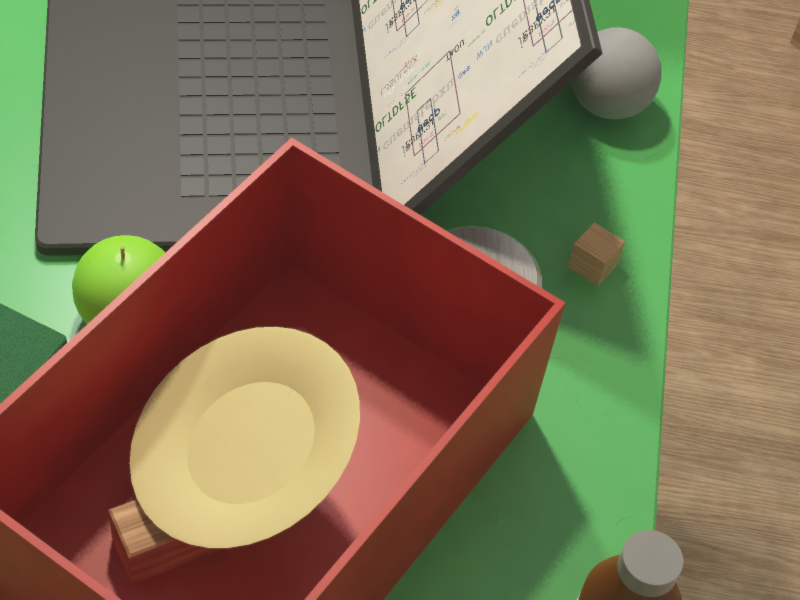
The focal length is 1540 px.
[request] Range to the plate at [244, 437] in cm? Number only.
[reply] 88.6
[request] At what distance from the camera does the block at [596, 254] appear in cm? Number only.
[reply] 103.5
[request] Guess how far the laptop at [270, 78] is from the lens. Use cm. Number only.
[reply] 112.5
